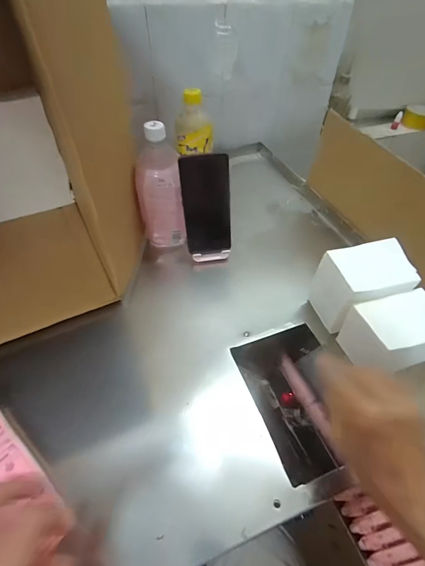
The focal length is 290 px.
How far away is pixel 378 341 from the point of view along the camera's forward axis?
0.33 m

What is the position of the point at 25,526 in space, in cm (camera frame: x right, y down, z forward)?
(-13.1, 17.1, 20.6)

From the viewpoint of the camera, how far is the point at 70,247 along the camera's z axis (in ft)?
2.09

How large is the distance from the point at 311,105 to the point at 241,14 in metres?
0.28

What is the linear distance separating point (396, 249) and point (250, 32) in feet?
1.75

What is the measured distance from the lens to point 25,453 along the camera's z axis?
0.31 m

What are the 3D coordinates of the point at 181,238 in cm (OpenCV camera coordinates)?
(-5.8, -8.3, 55.2)

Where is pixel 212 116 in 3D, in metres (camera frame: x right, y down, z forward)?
(0.000, -0.394, 0.695)

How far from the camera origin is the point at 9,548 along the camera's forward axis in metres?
0.20

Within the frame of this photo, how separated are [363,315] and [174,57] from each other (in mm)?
591

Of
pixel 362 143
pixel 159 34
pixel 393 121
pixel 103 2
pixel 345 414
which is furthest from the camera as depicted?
pixel 393 121

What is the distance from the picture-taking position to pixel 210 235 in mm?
503

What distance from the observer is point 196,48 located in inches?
23.10

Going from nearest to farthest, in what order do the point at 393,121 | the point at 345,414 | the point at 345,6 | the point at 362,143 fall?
the point at 345,414 → the point at 362,143 → the point at 345,6 → the point at 393,121

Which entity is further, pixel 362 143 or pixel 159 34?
pixel 159 34

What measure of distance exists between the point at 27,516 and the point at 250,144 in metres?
0.80

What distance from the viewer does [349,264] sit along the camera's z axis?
0.38 metres

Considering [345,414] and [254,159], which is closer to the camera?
[345,414]

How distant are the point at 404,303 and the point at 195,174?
33.5cm

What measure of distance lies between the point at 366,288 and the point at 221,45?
572 millimetres

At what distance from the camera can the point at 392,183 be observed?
44.9cm

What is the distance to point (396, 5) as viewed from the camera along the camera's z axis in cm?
73.9

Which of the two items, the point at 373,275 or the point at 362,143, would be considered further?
the point at 362,143
